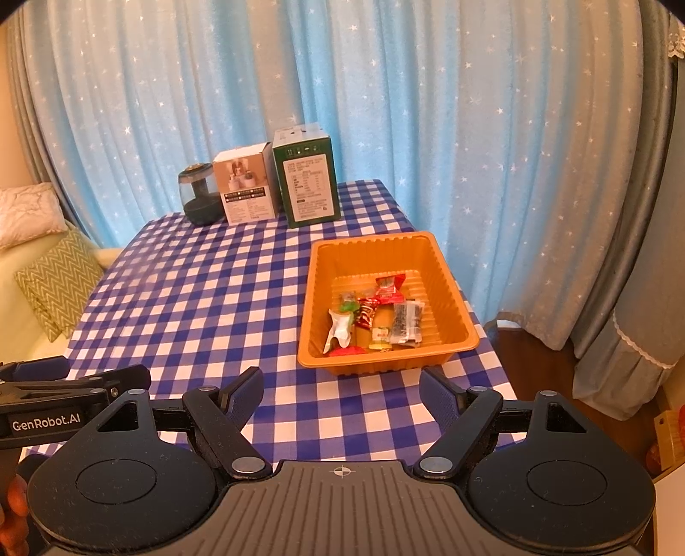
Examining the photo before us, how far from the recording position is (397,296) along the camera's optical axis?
48.7 cm

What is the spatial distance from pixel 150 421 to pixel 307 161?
661 millimetres

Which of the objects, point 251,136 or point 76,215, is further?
point 76,215

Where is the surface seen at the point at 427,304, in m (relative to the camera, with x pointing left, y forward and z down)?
(-0.138, 0.499, 0.013)

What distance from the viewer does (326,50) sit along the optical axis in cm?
73.9

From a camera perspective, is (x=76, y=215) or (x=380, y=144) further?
(x=76, y=215)

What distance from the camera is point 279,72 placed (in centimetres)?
71.7

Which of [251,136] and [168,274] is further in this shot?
[251,136]

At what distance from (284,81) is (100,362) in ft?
2.714

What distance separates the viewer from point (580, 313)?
3.645 ft

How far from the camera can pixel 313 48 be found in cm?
74.3

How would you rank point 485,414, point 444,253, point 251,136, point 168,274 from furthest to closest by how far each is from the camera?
point 444,253
point 251,136
point 168,274
point 485,414

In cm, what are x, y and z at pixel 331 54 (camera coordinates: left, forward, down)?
(2.7, 73.1, -69.4)

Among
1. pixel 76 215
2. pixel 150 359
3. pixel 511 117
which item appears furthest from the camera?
pixel 76 215

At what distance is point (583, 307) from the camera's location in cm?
108.7

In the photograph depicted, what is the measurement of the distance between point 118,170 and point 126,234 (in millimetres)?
341

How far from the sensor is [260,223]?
0.783 m

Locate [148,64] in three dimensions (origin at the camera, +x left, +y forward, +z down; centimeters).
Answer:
(67.5, 74.8, -81.3)

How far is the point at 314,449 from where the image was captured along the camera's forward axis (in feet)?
1.108

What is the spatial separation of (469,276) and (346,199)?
586 mm

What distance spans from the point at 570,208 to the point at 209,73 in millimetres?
1310

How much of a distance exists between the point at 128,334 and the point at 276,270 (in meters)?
0.324

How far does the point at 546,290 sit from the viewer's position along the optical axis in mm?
1148
